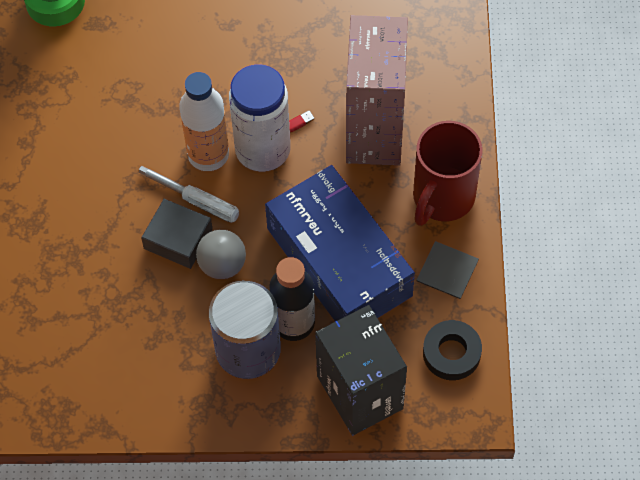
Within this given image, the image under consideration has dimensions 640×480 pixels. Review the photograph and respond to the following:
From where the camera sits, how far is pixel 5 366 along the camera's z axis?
75.19 inches

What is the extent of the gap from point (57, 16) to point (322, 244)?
47.1cm

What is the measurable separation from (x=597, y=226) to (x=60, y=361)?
3.542ft

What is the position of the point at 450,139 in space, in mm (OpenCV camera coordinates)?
(151, -116, 1954)

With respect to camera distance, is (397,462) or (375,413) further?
(397,462)

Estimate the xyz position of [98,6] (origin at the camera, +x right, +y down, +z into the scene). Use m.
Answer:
(-0.278, -0.293, 2.125)

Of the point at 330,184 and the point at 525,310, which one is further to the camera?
the point at 525,310

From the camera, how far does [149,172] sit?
200.2cm

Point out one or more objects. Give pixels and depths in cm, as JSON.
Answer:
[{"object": "box", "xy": [339, 246], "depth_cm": 189.9}, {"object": "tile", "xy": [447, 270], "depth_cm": 195.2}]

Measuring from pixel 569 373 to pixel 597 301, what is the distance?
130mm

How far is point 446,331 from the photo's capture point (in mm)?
1901

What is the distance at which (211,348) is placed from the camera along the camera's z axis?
1.92m

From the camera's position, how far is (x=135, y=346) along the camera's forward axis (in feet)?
6.29

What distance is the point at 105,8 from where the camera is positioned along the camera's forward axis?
2.12 meters

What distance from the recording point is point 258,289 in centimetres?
182.7

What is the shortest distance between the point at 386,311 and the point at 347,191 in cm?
14.4

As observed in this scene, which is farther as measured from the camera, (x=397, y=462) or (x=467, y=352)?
(x=397, y=462)

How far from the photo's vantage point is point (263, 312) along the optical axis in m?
1.81
